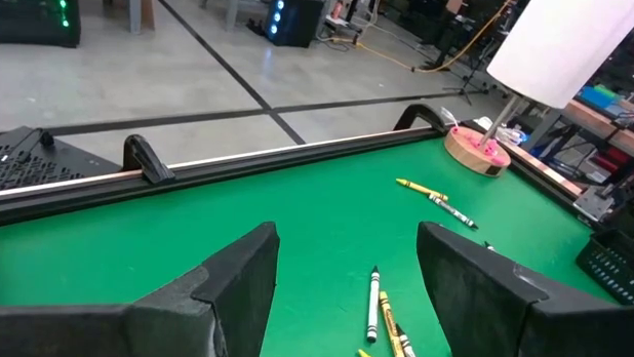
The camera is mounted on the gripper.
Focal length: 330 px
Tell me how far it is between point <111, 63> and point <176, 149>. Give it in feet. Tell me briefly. I get 1.9 ft.
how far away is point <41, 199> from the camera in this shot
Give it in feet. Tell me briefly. 0.9 ft or so.
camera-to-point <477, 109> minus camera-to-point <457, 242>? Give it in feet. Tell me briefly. 8.0 ft.
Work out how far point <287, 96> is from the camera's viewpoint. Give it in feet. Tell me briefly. Close to 5.5 ft.
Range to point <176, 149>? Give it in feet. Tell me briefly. Roughly 3.8 ft.
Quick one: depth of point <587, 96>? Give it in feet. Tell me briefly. The depth is 4.8 ft.
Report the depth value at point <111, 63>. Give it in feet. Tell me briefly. 4.5 ft.
